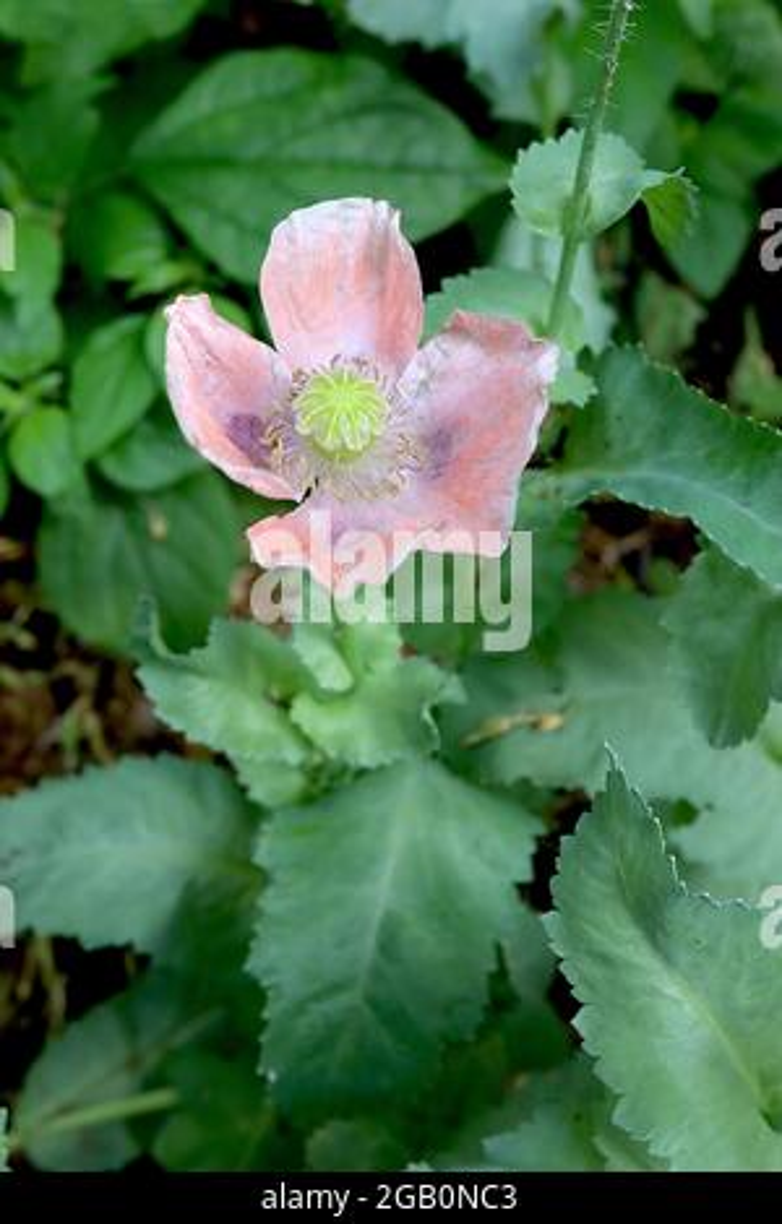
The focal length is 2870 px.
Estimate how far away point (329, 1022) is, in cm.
70.1
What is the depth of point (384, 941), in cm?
70.4
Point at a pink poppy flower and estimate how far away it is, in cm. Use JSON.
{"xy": [361, 399], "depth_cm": 61.9}
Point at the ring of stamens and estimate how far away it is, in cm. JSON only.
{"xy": [342, 433], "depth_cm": 61.6}
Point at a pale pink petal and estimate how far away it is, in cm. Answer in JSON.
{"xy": [454, 472], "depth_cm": 61.5}
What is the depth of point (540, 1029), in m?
0.772
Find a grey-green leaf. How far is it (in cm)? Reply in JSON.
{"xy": [381, 931], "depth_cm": 70.4}
